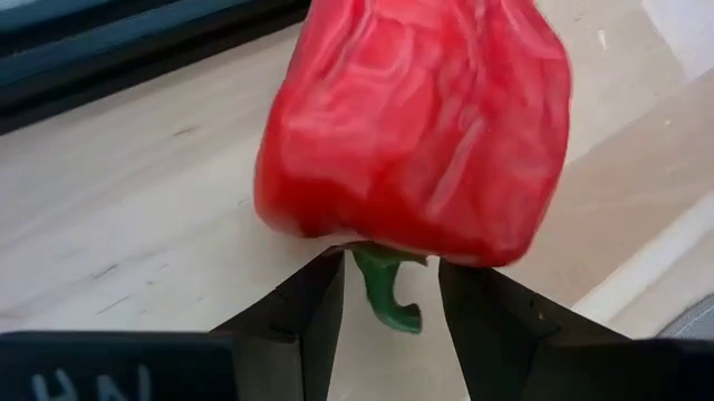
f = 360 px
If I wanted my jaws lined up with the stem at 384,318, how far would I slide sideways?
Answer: It comes to 2 millimetres left.
